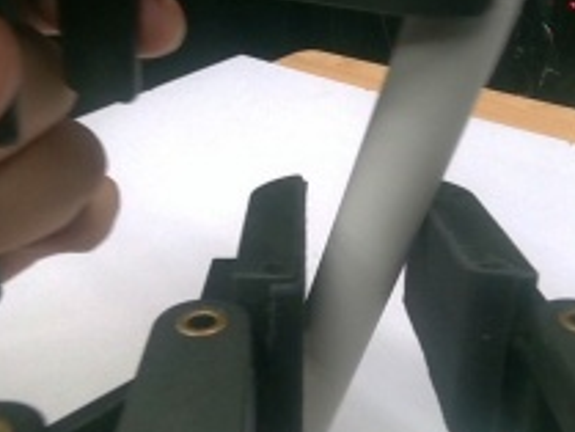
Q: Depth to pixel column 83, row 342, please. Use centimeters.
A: 31.7 cm
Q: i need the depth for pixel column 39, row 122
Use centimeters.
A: 10.5 cm
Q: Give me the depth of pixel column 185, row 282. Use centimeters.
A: 34.9 cm
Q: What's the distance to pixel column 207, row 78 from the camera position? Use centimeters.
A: 63.4 cm
